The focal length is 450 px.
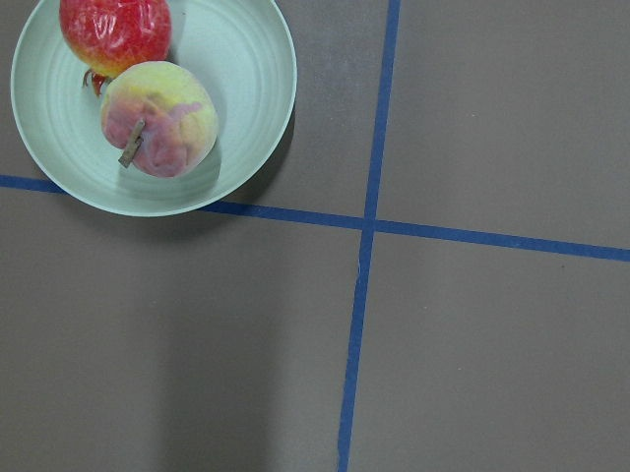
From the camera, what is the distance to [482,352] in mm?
385

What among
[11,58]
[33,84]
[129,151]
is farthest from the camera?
[11,58]

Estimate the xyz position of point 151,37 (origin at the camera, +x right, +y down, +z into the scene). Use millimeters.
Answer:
(-126, -151, 347)

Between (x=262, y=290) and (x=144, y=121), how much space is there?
0.532ft

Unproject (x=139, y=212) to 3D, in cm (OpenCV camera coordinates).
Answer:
(-14.0, -1.7, 36.2)

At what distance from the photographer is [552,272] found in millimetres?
392

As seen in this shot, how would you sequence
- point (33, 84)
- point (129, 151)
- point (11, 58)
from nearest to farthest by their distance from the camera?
point (129, 151)
point (33, 84)
point (11, 58)

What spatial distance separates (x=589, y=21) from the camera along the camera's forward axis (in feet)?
1.358

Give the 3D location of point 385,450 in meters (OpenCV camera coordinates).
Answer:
(0.058, 0.180, 0.376)

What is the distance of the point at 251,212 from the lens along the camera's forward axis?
1.282 ft

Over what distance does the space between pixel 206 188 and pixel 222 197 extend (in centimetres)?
1.8

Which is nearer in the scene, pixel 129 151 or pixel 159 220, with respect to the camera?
pixel 129 151

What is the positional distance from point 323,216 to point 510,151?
17.5cm

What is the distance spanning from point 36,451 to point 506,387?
39.2 cm

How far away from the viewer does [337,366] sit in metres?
0.381

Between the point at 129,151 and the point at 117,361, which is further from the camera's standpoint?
the point at 117,361

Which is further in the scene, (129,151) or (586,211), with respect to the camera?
(586,211)

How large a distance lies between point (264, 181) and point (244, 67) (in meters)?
0.101

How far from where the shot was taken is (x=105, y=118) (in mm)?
328

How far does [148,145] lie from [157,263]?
10.8 cm

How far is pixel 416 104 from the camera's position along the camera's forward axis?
40.3cm

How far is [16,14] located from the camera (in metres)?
0.401

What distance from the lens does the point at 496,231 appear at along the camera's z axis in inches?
15.52
